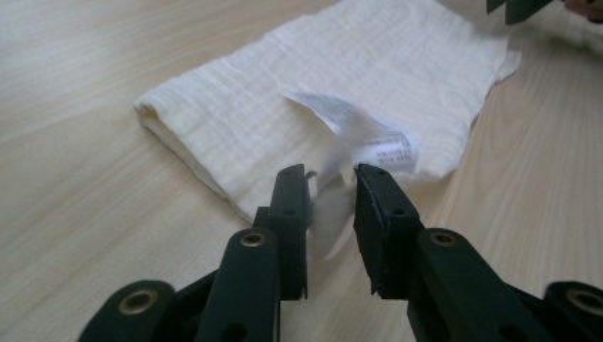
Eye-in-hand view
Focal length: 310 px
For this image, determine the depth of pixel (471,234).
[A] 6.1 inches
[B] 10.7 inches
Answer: [A]
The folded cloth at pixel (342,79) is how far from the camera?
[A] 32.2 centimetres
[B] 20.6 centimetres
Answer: [B]
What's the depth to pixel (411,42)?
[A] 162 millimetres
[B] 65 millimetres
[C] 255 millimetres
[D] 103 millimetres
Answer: [C]
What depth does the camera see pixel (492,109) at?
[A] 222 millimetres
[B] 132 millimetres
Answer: [A]
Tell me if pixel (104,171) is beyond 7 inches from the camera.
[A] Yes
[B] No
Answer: [B]
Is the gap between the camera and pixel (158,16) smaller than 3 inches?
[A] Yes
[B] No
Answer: [B]
